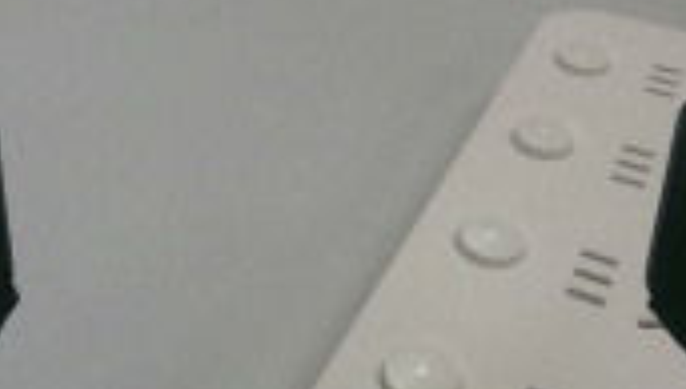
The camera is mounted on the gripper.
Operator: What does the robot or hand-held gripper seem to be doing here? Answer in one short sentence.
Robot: The open gripper seems to be positioned over a white device, perhaps to grasp it or press one of its buttons.
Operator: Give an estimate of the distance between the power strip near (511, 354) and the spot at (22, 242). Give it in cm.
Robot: 13.5 centimeters
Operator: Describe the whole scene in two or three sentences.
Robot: A white plastic panel with a row of raised round buttons and groups of narrow dark slots lies diagonally on a plain grey surface. Dark gripper fingers show at the left and right edges of the view. The rest of the grey surface is empty.
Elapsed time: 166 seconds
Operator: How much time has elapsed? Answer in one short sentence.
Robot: The elapsed time is 166 seconds.
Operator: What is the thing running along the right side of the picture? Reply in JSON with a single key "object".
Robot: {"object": "white panel with round buttons and small slots, possibly a power strip"}
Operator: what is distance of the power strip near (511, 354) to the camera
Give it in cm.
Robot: 17.3 centimeters
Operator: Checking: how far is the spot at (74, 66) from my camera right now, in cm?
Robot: 30.2 centimeters
